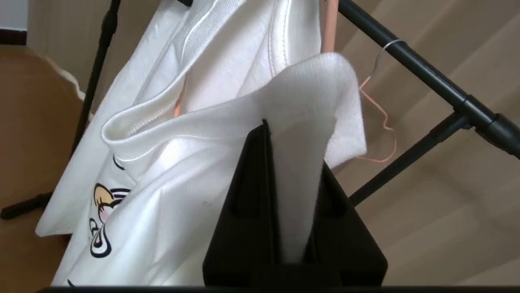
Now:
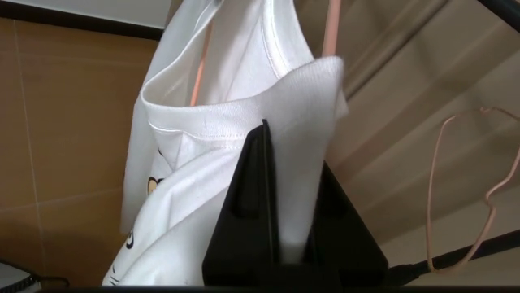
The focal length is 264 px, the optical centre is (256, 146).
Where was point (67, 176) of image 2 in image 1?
out of view
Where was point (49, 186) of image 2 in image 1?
out of view
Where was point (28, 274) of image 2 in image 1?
out of view
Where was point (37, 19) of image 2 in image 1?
out of view
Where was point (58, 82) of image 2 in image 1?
out of view
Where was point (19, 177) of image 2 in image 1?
out of view
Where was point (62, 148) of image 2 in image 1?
out of view
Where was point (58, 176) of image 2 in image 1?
out of view
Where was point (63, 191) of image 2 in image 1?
out of view
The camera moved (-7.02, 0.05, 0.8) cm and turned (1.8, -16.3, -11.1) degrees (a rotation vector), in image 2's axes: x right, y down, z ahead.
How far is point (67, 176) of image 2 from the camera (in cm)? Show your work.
In image 1: out of view, so can't triangulate
Depth by eye ≈ 102.1 cm
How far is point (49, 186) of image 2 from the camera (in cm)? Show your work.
In image 1: out of view, so can't triangulate
Depth by eye ≈ 96.7 cm
